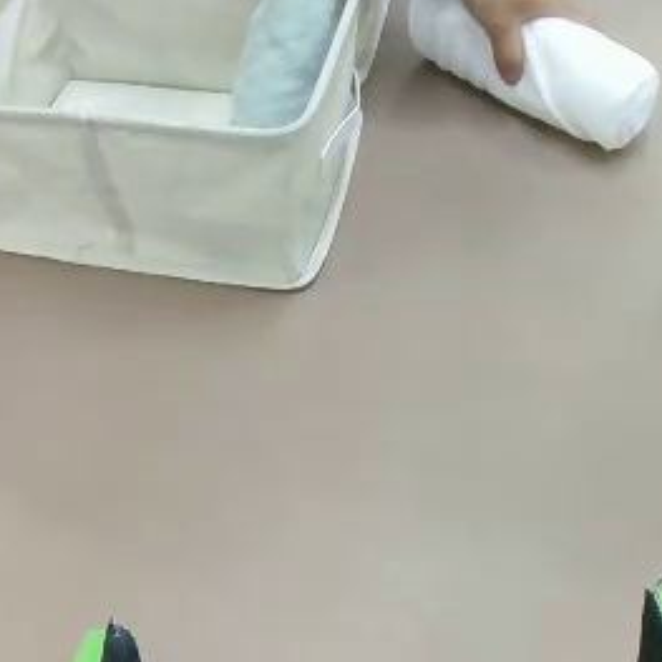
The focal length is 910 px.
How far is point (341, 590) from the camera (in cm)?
50.9
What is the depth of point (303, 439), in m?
0.568
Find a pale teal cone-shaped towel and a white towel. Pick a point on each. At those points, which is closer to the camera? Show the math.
Pale teal cone-shaped towel: at (290, 31), depth ~ 59.5 cm
White towel: at (587, 84), depth ~ 67.6 cm
Comparison: 59.5 < 67.6
Answer: pale teal cone-shaped towel
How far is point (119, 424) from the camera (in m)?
0.575
